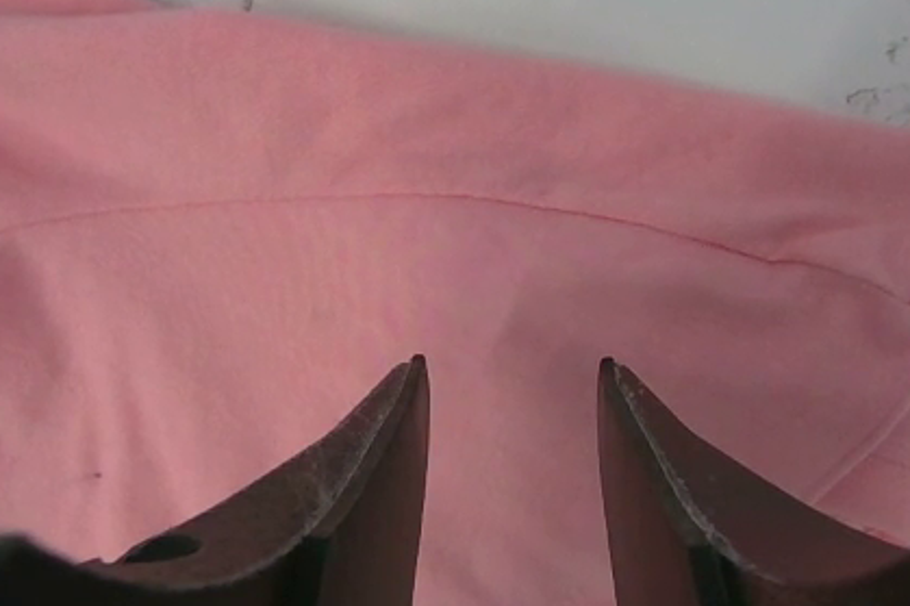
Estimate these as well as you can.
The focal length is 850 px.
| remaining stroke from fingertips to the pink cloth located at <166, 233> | 5 cm |
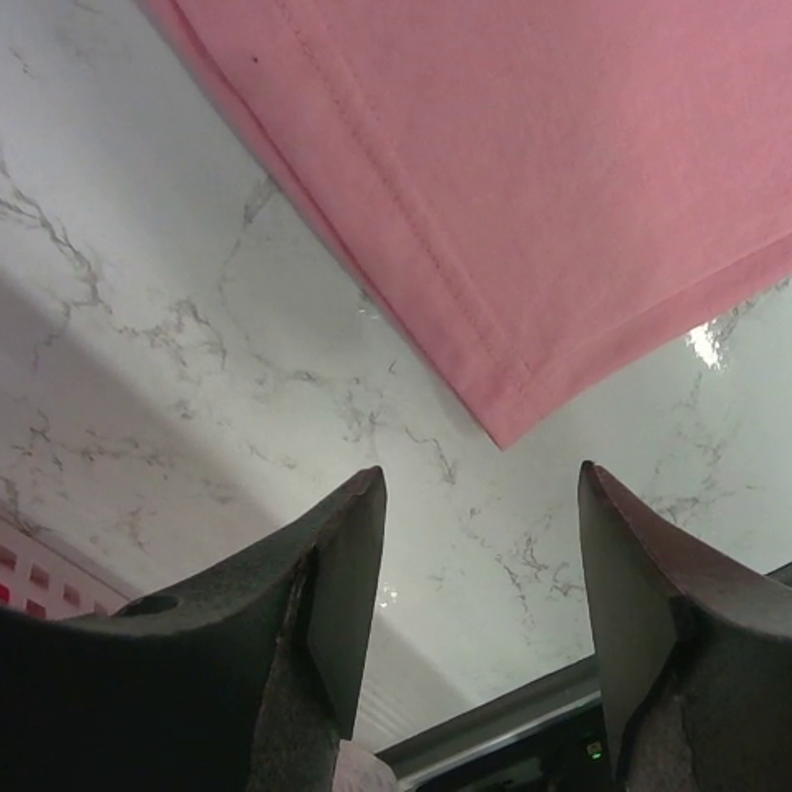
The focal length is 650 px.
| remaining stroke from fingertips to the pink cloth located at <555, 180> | 6 cm |
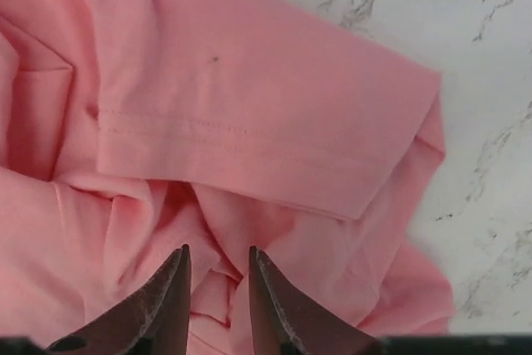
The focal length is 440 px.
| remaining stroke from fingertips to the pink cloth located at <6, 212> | 3 cm |
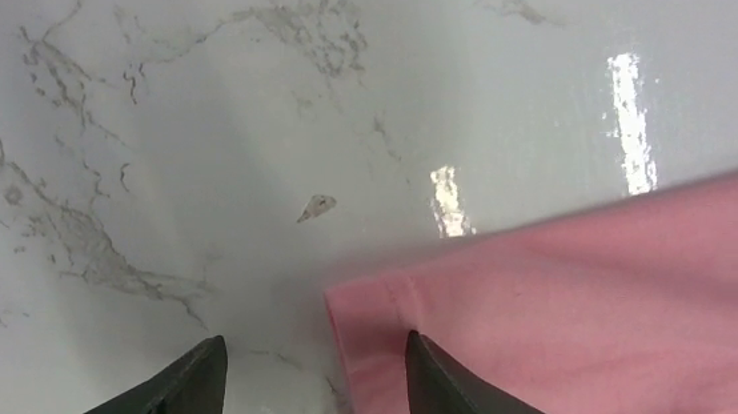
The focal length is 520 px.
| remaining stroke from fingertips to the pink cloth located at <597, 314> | 2 cm |
